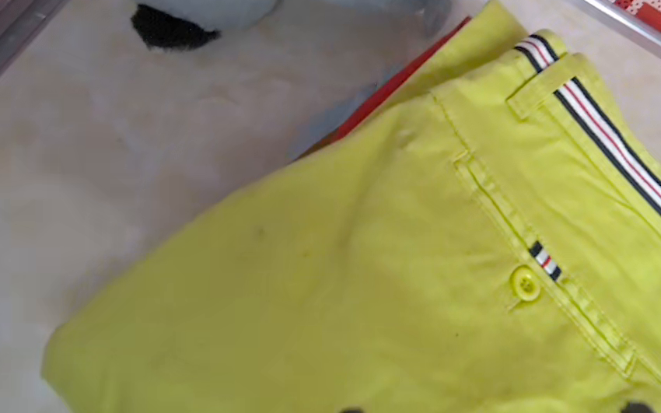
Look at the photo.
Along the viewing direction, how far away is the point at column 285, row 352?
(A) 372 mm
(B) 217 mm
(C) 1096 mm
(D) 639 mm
B
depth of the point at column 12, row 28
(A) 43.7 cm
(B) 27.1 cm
A
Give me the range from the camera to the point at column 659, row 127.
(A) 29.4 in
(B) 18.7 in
B
